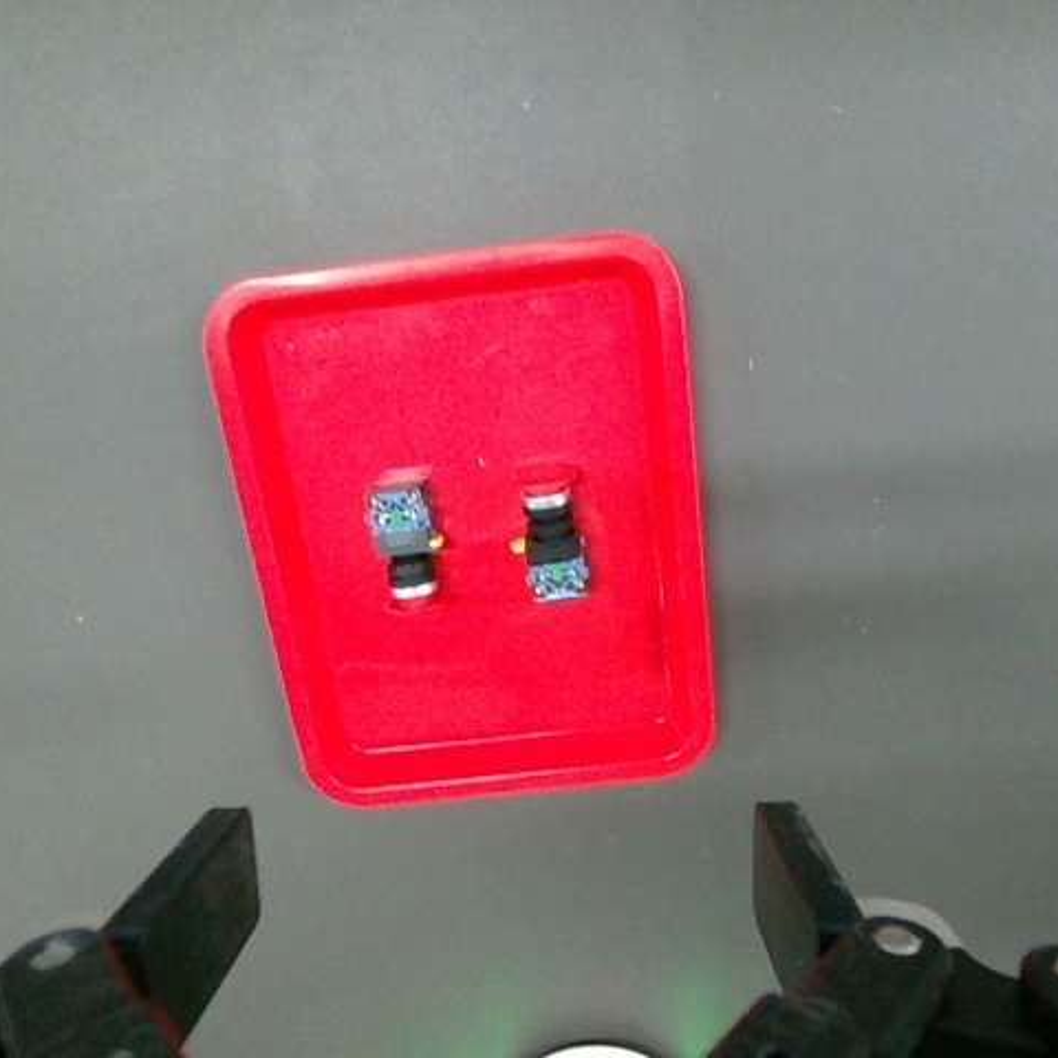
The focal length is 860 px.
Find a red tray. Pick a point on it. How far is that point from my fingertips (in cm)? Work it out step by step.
Where the fingertips would meet: at (508, 861), depth: about 16.4 cm
Red tray: at (508, 369), depth: about 49.8 cm
Forward = object depth - fingertip depth = 49.8 - 16.4 = 33.4 cm
Right of the fingertips: about -2.1 cm
Down from the fingertips: about -16.1 cm
Straight-line distance = sqrt(forward^2 + right^2 + down^2) = sqrt(33.4^2 + (-2.1)^2 + (-16.1)^2) = 37.1 cm
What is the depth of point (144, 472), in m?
0.518
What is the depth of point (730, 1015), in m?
0.640
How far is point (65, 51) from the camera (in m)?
0.451
